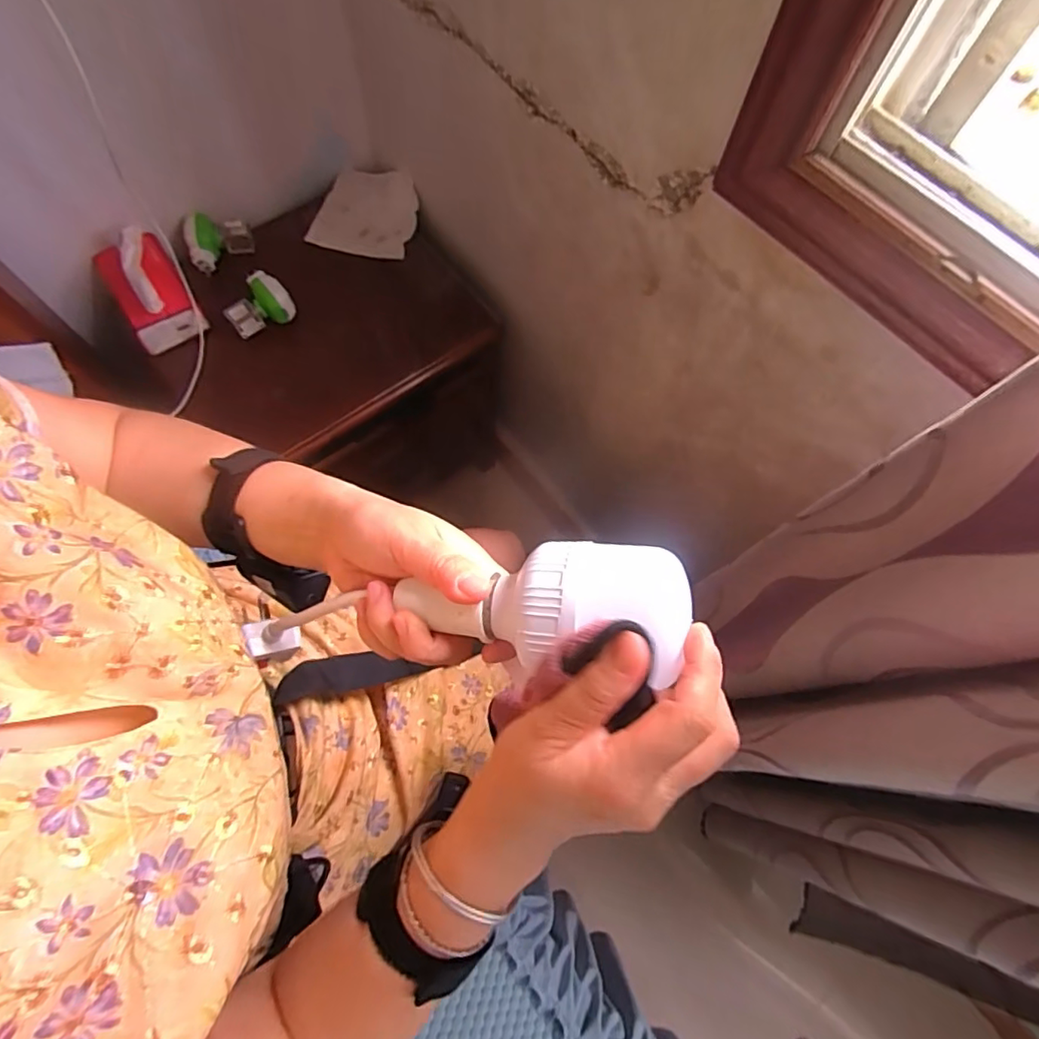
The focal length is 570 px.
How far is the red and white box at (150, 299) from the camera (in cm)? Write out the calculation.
Edges: (122, 229), (191, 339)
Actual size ≈ 17.4 cm
Apparent size = √((191 − 122)² + (339 − 229)²) = 130 px
Depth = focal length × actual size ÷ apparent size = 570 × 17.4 ÷ 130 = 76.3 cm
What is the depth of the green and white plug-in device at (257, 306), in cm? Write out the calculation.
Edges: (233, 327), (284, 287)
Actual size ≈ 9.1 cm
Apparent size = √((284 − 233)² + (327 − 287)²) = 65 px
Depth = focal length × actual size ÷ apparent size = 570 × 9.1 ÷ 65 = 79.8 cm
